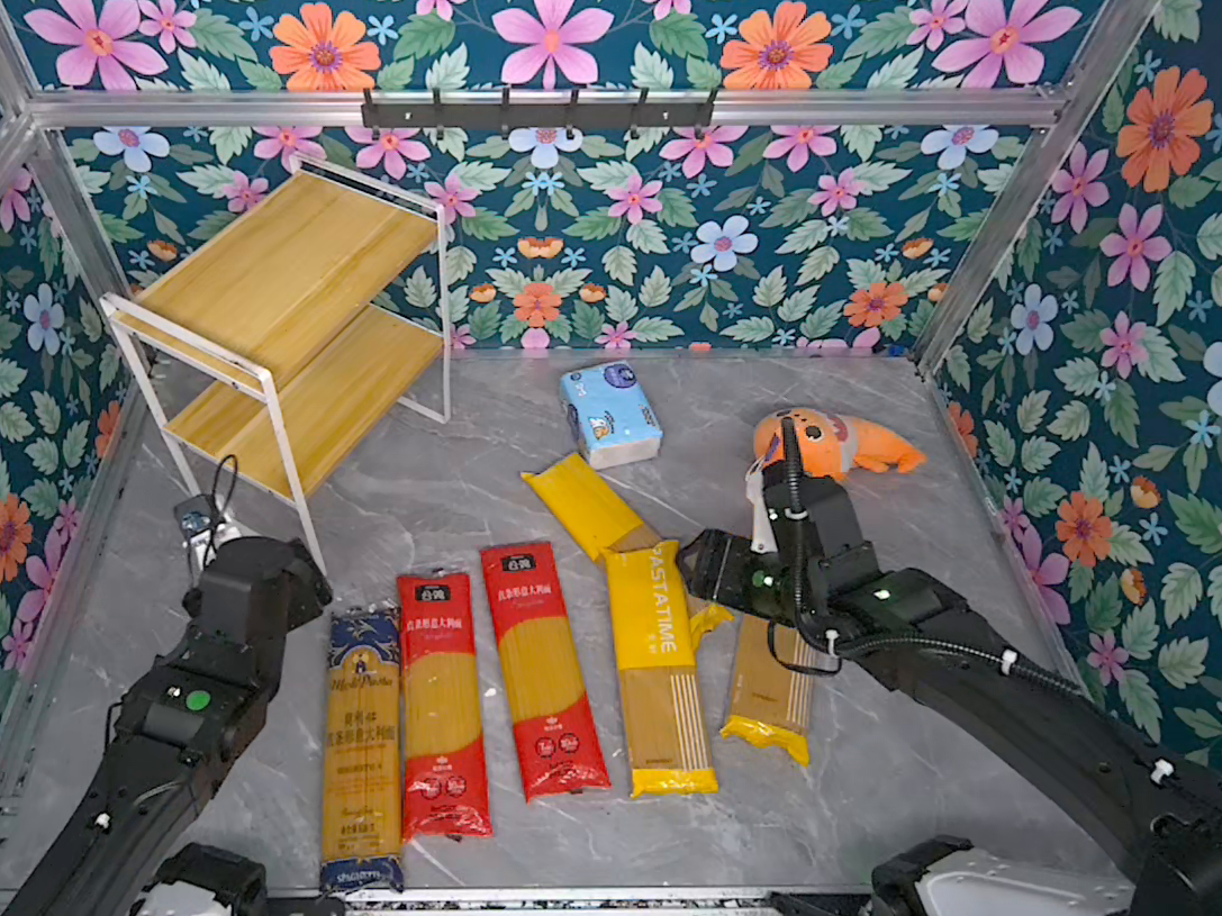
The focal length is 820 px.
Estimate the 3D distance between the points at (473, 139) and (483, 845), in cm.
78.6
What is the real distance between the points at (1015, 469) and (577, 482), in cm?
58.2
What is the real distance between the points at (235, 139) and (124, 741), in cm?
72.7
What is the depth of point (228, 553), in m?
0.618
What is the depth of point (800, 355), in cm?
126.0
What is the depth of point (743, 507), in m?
1.057
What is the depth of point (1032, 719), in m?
0.501
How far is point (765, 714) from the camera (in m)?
0.877
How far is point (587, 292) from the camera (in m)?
1.183
